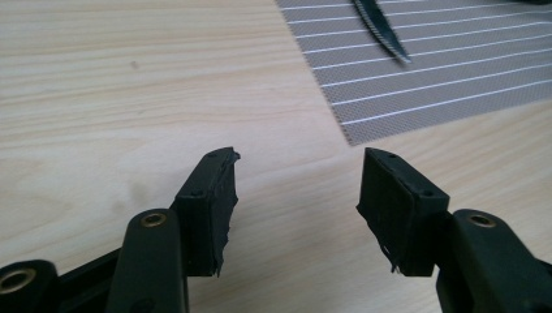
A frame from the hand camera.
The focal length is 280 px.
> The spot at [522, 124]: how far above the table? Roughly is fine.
0 cm
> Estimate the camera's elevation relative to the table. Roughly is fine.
12 cm
